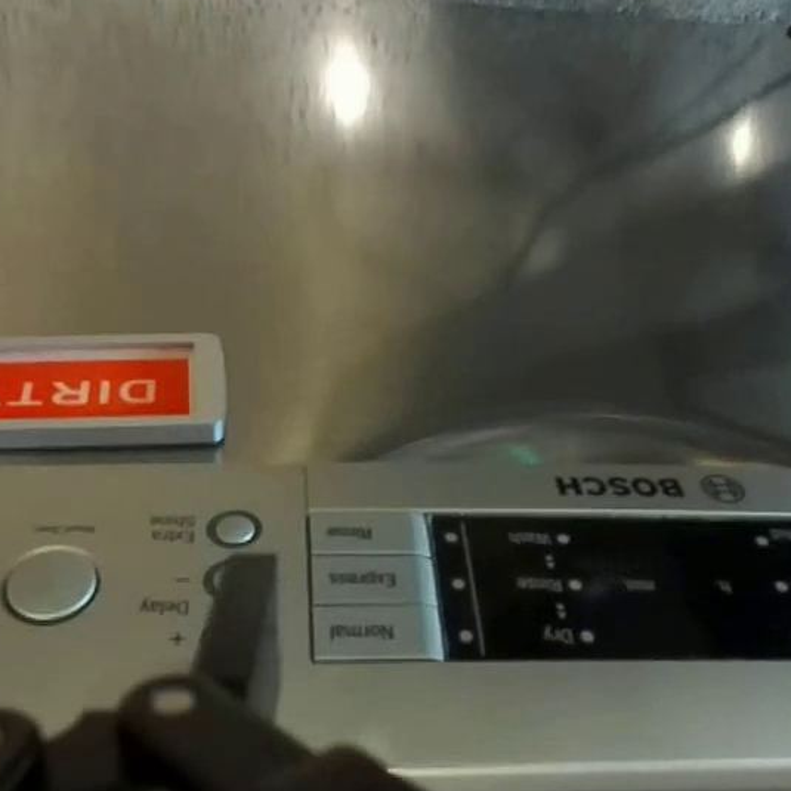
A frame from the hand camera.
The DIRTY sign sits 311 millimetres from the camera.
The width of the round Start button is 21 millimetres.
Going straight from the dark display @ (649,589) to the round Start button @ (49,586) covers 139 millimetres.
